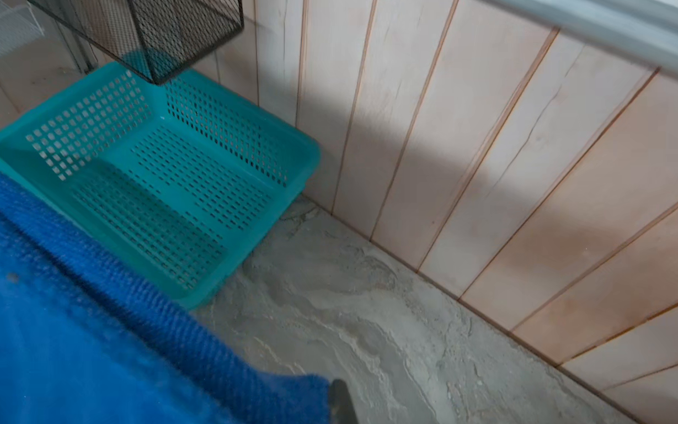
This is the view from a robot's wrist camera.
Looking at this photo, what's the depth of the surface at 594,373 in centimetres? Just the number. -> 46.3
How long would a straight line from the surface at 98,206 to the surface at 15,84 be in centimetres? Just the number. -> 32.4
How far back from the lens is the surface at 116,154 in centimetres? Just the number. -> 55.9
